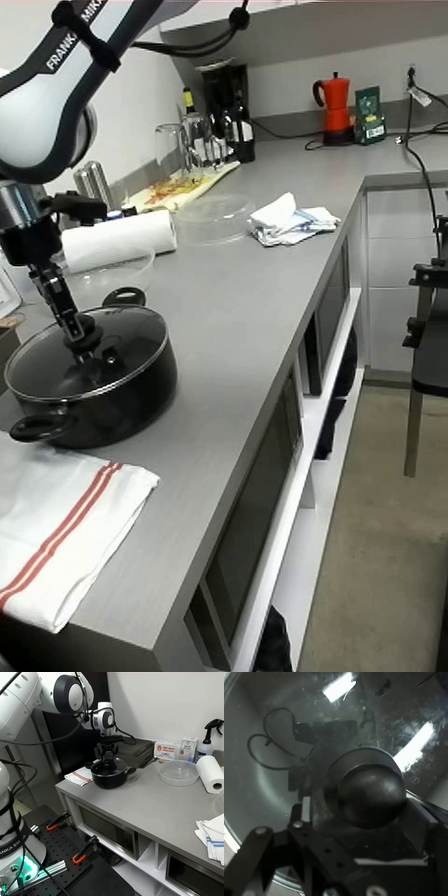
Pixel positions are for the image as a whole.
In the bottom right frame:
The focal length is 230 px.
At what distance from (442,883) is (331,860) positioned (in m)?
0.04

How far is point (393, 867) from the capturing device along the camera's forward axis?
0.10 metres

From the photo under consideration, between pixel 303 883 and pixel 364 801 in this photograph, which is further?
pixel 364 801

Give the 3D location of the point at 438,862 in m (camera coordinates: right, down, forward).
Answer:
(0.040, 0.031, 0.095)

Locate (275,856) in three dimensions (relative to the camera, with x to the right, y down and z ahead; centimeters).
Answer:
(-3.0, 3.6, 11.0)

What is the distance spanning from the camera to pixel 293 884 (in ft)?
0.65

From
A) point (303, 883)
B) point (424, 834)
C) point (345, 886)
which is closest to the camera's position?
point (345, 886)

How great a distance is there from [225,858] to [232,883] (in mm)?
282

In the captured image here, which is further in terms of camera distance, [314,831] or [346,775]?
[346,775]

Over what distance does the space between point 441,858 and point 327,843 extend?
1.82 inches

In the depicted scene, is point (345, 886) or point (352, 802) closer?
point (345, 886)

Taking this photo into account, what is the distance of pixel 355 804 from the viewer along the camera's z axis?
151 millimetres

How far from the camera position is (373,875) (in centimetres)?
8.1

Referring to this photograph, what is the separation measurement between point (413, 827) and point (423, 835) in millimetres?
12

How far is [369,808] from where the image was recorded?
15.2 cm

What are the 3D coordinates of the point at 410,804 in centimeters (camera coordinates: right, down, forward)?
(5.0, 1.4, 15.9)

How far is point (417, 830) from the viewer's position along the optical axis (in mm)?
148

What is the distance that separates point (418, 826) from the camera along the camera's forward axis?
5.75 inches

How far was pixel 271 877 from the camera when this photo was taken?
11.3 cm

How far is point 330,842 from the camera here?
0.10 metres

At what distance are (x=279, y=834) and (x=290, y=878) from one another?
0.10 metres

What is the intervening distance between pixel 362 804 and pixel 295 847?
57 mm

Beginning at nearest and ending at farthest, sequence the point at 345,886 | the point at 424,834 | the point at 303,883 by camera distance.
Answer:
the point at 345,886 < the point at 303,883 < the point at 424,834
